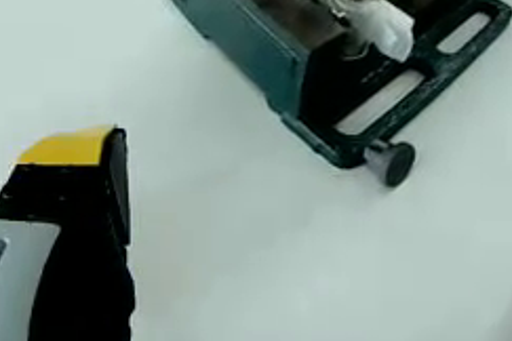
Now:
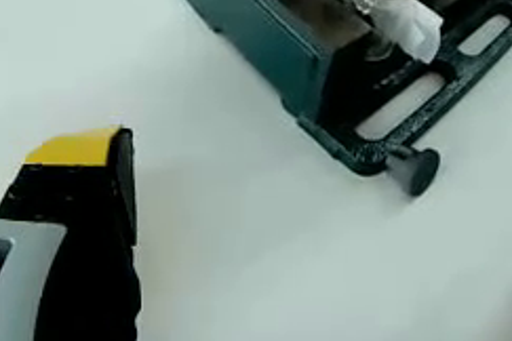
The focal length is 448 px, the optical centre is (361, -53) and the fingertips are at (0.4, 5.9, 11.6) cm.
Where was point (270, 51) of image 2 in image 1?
[254, 54]
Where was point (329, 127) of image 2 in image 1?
[311, 124]
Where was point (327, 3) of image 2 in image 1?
[305, 7]
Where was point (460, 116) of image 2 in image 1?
[437, 111]
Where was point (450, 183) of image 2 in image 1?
[428, 176]
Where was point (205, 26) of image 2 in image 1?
[195, 32]
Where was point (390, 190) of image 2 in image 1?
[369, 182]
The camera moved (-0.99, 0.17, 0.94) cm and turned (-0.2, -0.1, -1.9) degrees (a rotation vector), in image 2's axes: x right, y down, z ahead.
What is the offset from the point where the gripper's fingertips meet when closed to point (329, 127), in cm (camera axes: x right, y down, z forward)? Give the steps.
Same point in image 1: (311, 124)
Lens distortion: too large to triangulate
Depth ≈ 15.3 cm
Right of the camera ≈ -1.2 cm
Down from the camera ≈ 6.6 cm
Offset = (right, down, depth) − fingertips = (-1.2, 6.6, 15.3) − (0.4, 5.9, 11.6) = (-1.6, 0.7, 3.7) cm
Would closing now pinch that exact spot? no
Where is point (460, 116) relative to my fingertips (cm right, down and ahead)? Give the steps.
Same point in image 1: (437, 111)
Lens distortion: too large to triangulate
Depth ≈ 17.7 cm
Right of the camera ≈ 4.2 cm
Down from the camera ≈ 7.2 cm
Offset = (right, down, depth) − fingertips = (4.2, 7.2, 17.7) − (0.4, 5.9, 11.6) = (3.8, 1.3, 6.1) cm
Would closing now pinch that exact spot? no
